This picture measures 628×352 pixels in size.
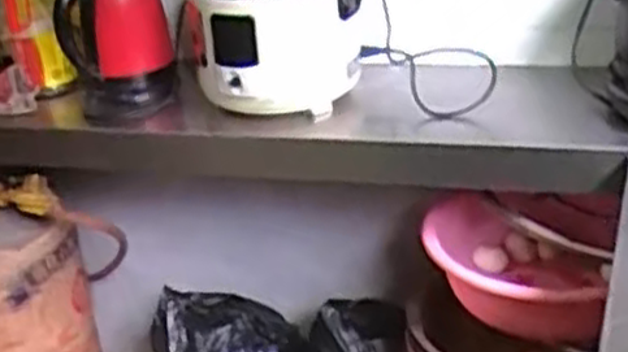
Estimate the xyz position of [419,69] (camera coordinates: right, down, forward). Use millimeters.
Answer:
(164, -167, 1449)

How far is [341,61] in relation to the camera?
55.51 inches

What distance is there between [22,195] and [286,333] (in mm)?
543

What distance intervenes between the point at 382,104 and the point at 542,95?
0.25 meters

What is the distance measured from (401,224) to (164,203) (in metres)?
0.43

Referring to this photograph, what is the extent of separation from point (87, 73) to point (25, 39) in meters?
0.13

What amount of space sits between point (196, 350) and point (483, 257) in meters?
0.52

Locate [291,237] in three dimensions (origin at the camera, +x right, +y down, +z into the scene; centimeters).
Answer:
(-4.3, 11.7, 179.1)

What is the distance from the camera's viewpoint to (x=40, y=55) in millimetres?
1677

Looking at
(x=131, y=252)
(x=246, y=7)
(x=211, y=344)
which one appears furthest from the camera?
(x=131, y=252)

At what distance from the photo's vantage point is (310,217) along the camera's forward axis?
1721 millimetres

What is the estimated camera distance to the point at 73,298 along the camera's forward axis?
1704 mm

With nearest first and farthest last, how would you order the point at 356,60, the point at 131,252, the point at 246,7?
the point at 246,7 < the point at 356,60 < the point at 131,252

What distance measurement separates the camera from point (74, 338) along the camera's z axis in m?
1.70

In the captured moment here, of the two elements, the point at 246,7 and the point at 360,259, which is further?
the point at 360,259

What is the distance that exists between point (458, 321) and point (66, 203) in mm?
696

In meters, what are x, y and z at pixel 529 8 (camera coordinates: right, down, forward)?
(0.349, -0.272, 1.503)

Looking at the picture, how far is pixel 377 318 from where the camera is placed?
64.15 inches

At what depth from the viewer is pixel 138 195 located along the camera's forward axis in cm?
159.8

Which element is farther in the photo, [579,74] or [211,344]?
[211,344]

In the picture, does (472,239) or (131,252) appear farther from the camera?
(131,252)

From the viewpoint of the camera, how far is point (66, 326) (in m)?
1.70

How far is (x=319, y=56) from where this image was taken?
1.38 m
